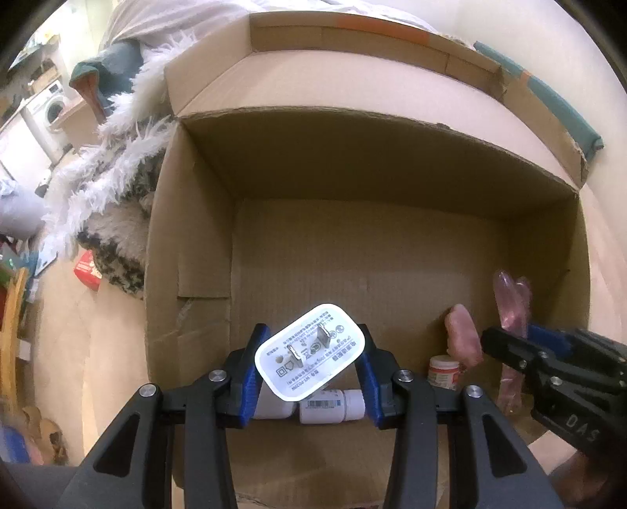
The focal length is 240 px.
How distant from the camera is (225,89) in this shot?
99mm

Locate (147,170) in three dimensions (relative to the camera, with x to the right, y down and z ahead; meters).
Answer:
(-0.122, -0.072, 0.140)

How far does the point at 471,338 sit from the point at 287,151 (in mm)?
184

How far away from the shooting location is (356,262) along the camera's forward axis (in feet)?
0.599

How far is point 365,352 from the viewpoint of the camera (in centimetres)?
9.1

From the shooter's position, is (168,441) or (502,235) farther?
(502,235)

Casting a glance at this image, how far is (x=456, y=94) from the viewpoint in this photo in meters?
0.124

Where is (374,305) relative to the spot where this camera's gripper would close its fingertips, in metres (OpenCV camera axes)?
(0.048, -0.004, 0.048)

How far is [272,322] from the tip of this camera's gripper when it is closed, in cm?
5.4

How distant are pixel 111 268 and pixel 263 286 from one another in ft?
0.512

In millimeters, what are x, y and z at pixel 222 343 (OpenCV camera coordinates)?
(-63, 55, 158)

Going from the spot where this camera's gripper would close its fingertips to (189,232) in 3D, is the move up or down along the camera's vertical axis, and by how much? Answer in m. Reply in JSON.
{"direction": "up", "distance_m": 0.052}

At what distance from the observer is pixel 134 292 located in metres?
0.188

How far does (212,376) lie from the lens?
0.075 meters

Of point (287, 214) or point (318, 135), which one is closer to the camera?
point (318, 135)

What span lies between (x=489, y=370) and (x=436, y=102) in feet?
0.760

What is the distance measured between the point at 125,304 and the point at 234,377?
0.201 metres

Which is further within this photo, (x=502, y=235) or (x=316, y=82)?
(x=502, y=235)

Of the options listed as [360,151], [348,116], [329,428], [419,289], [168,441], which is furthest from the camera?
[419,289]

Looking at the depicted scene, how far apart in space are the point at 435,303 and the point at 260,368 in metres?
0.158

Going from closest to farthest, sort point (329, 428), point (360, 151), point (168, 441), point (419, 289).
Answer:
point (168, 441), point (360, 151), point (329, 428), point (419, 289)

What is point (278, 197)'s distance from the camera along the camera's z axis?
181 mm

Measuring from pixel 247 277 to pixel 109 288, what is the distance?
17.8 centimetres

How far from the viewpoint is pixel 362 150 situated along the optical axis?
4.46 inches

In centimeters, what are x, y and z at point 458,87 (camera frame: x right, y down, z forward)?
(13.0, -15.9, 14.0)

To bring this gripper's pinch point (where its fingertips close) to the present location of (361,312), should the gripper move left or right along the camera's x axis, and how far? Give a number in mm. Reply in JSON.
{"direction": "right", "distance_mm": 38}

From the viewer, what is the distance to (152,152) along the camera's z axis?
0.450 feet
